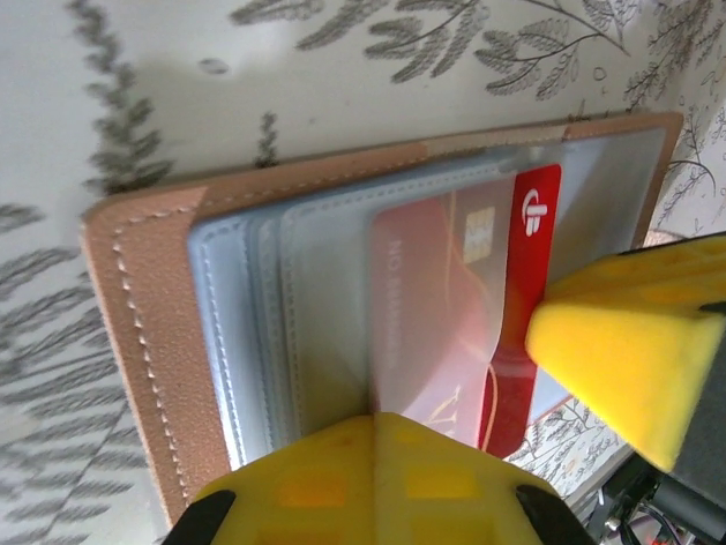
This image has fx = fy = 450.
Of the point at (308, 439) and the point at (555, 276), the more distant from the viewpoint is the point at (555, 276).
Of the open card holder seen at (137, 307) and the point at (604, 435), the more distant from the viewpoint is the point at (604, 435).
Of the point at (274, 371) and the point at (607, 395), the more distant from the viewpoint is the point at (607, 395).
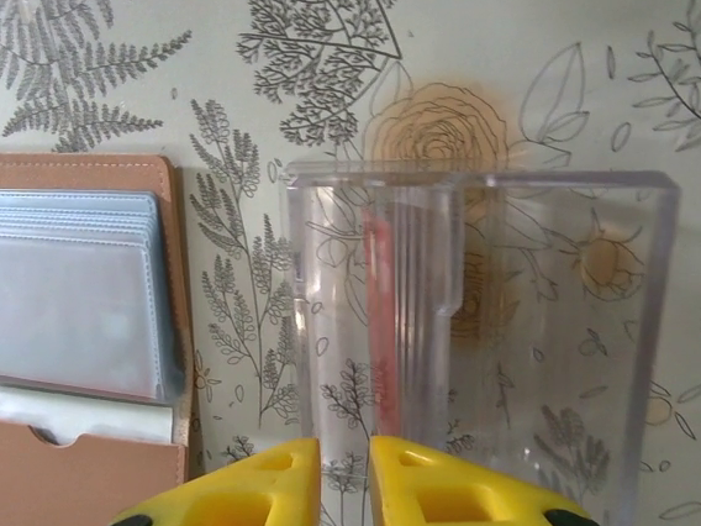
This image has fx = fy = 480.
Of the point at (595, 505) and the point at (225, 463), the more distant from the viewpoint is the point at (225, 463).
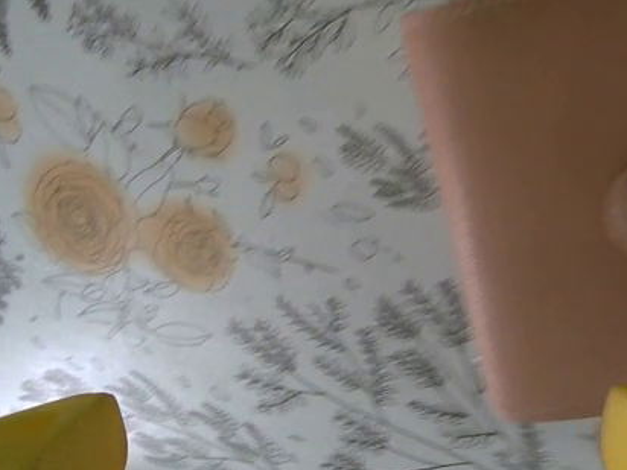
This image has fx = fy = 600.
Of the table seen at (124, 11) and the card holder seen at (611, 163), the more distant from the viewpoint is the table.
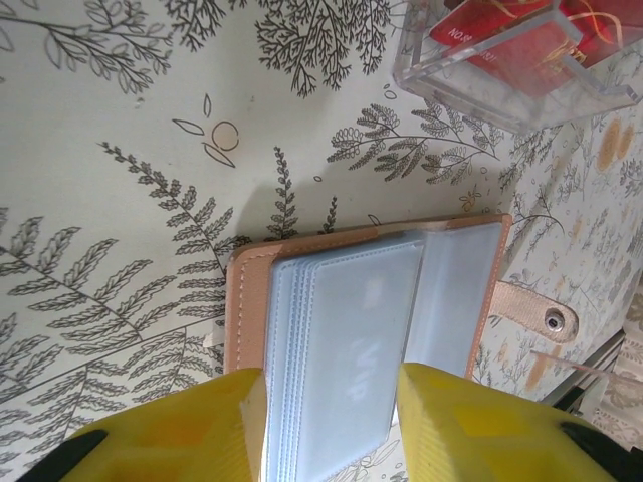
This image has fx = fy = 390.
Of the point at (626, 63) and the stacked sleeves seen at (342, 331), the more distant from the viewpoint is the point at (626, 63).
